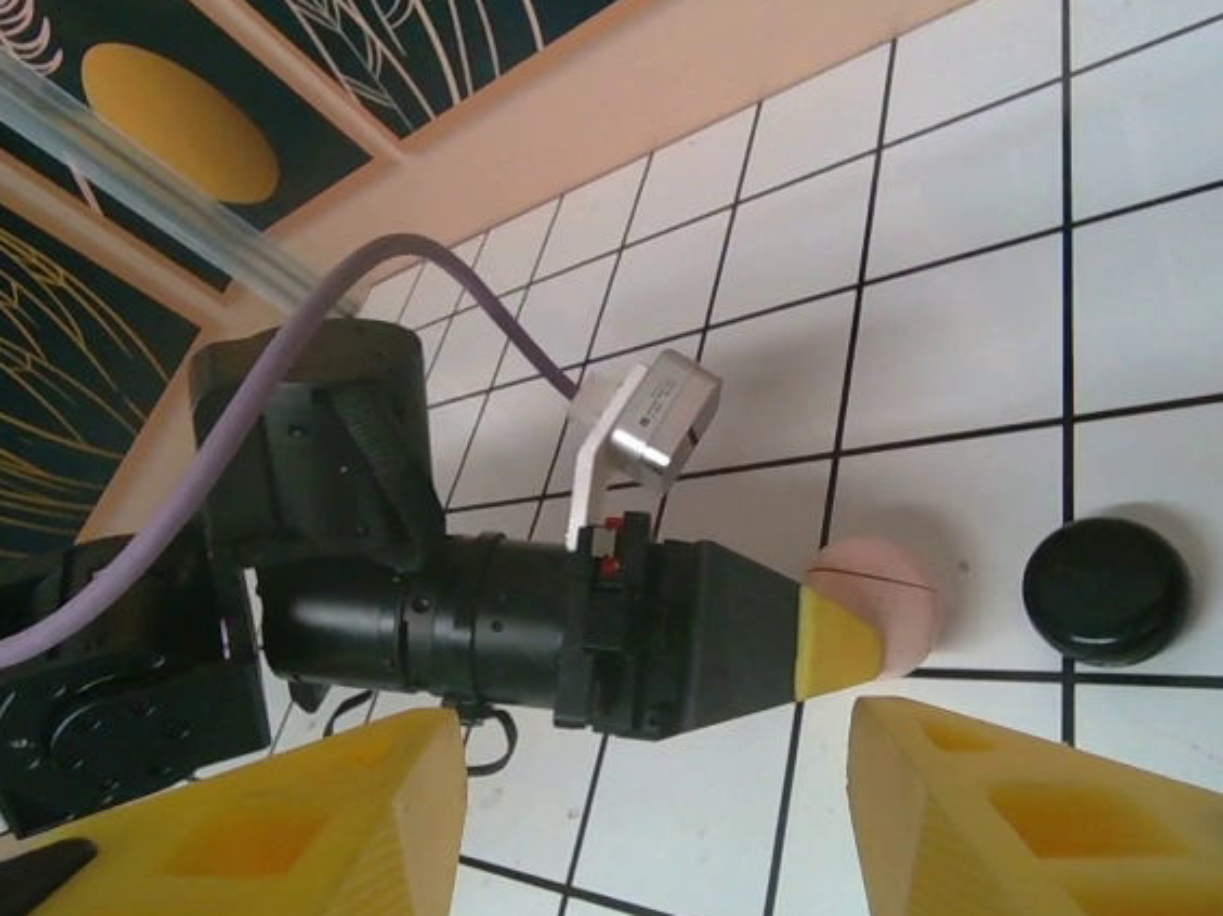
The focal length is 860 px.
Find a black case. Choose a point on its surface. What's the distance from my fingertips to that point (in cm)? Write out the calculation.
Where the fingertips would meet: pixel (652, 749), depth: about 9.3 cm
Black case: pixel (1107, 590), depth: about 26.8 cm
Ahead = object depth - fingertip depth = 26.8 - 9.3 = 17.5 cm
Right of the fingertips: about 14.7 cm
Down from the fingertips: about 1.5 cm
Straight-line distance = sqrt(ahead^2 + right^2 + down^2) = sqrt(17.5^2 + 14.7^2 + 1.5^2) = 22.9 cm
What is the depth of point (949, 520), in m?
0.34
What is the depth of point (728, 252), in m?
0.53
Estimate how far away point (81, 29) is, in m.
0.70
